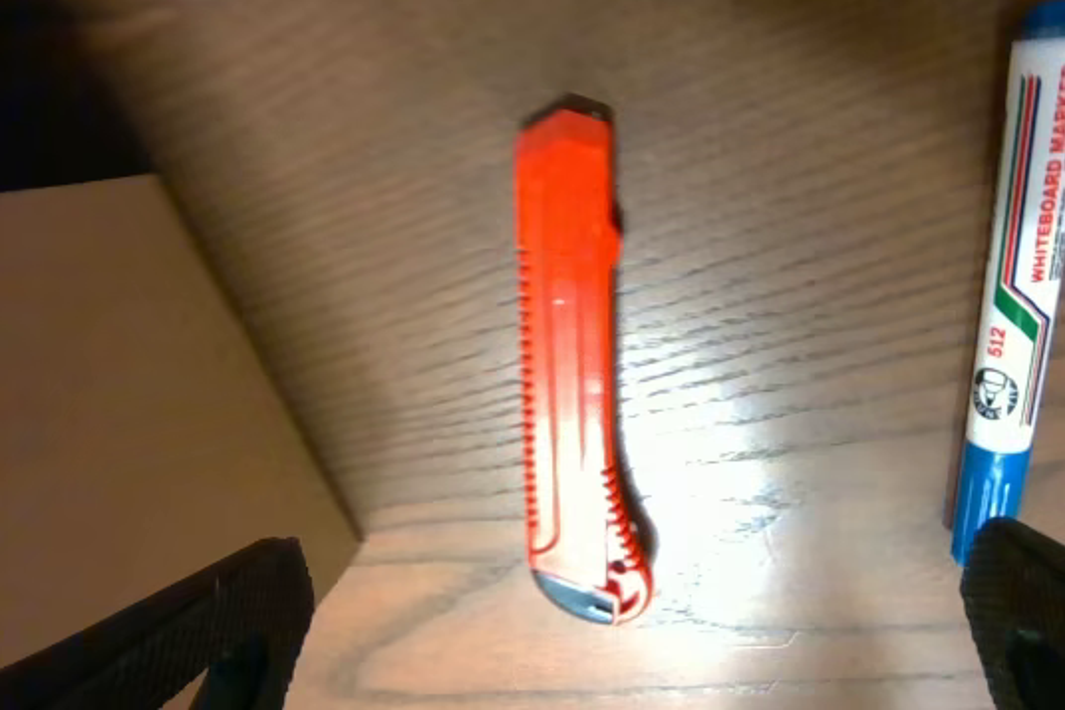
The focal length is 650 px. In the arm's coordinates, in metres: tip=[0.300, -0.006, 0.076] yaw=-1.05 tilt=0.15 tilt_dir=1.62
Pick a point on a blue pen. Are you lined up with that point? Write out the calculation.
Blue pen: pixel (1054, 70)
Where the gripper would land: (663, 361)
Error right in the image ≈ 0.076 m
Error up in the image ≈ 0.074 m
Image right, in the arm's axes = (cos(yaw), sin(yaw)) = (cos(-1.05), sin(-1.05)) = (0.498, -0.867)
Image up, in the arm's axes = (-sin(yaw), cos(yaw)) = (0.867, 0.498)
Move = error right × image right + error up × image up = 0.076 × (0.498, -0.867) + 0.074 × (0.867, 0.498) = (0.102, -0.029) m
Target = tip + move = (0.300, -0.006) + (0.102, -0.029) = (0.402, -0.035) m
Distance to move = √(0.102² + (-0.029)²) = 0.106 m
Lined up (within 0.02 m)? 0.106 ≥ 0.02, so no
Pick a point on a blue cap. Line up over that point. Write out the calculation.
Blue cap: pixel (992, 472)
Where the gripper would land: (663, 361)
Error right in the image ≈ 0.085 m
Error up in the image ≈ -0.020 m
Image right, in the arm's axes = (cos(yaw), sin(yaw)) = (cos(-1.05), sin(-1.05)) = (0.498, -0.867)
Image up, in the arm's axes = (-sin(yaw), cos(yaw)) = (0.867, 0.498)
Move = error right × image right + error up × image up = 0.085 × (0.498, -0.867) + (-0.020) × (0.867, 0.498) = (0.025, -0.084) m
Target = tip + move = (0.300, -0.006) + (0.025, -0.084) = (0.325, -0.090) m
Distance to move = √(0.025² + (-0.084)²) = 0.088 m
Lined up before the move (within 0.02 m)? 0.088 ≥ 0.02, so no
